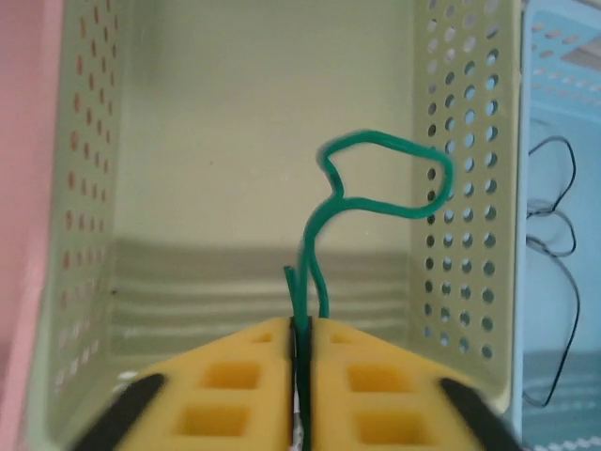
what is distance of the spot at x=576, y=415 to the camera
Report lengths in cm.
30.1

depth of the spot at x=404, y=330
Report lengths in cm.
25.3

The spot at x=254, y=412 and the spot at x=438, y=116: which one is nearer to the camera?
spot at x=254, y=412

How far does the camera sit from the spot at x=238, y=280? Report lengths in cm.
21.9

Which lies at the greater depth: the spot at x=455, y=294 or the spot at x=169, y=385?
spot at x=455, y=294

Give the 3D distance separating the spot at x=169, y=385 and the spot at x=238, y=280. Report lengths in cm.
15.4

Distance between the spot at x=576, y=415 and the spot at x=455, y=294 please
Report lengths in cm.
20.0

